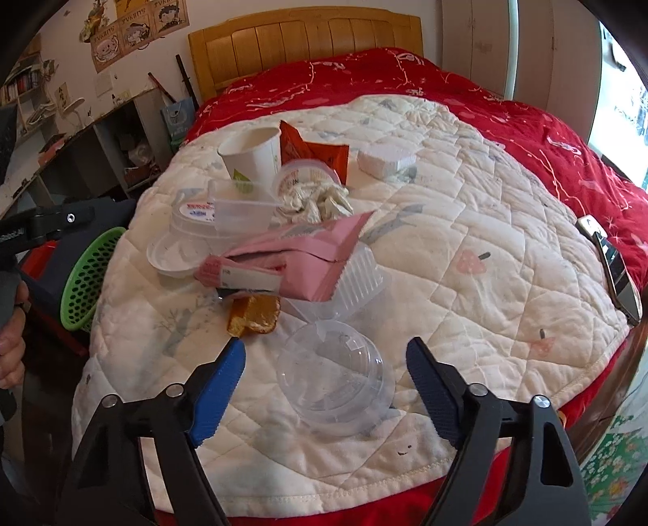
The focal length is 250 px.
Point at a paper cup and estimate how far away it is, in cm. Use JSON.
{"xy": [251, 161], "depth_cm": 22.1}
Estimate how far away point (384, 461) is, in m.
0.106
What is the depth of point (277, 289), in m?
0.119
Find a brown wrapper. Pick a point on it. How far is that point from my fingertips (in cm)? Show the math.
Where the fingertips would meet: pixel (325, 344), depth ≈ 12.9 cm
Brown wrapper: pixel (254, 313), depth ≈ 16.4 cm
Ahead = object depth - fingertip depth = 16.4 - 12.9 = 3.5 cm
Right of the fingertips ≈ -4.7 cm
Down from the fingertips ≈ -1.1 cm
Distance = √(ahead² + right² + down²) = √(3.5² + (-4.7)² + (-1.1)²) = 6.0 cm
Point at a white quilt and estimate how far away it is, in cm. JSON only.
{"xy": [465, 251], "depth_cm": 18.1}
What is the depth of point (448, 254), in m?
0.182
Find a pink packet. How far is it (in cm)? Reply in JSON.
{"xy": [299, 259], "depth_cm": 12.4}
